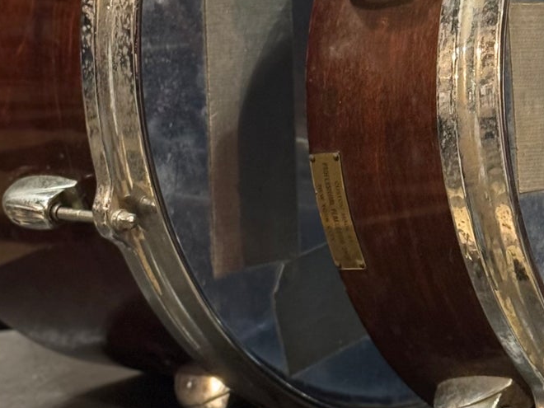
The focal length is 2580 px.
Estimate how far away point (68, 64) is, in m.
1.094
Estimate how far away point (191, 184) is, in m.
1.100
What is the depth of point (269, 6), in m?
1.137
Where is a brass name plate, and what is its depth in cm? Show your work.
Pixel: (335, 210)
Edges: (321, 153), (350, 269)
Apparent size = sqrt((350 - 321)^2 + (269 - 153)^2) = 120 px
Physical size: about 5.1 cm
Depth = focal length * physical size / apparent size = 2580 * 5.1 / 120 = 109.6 cm
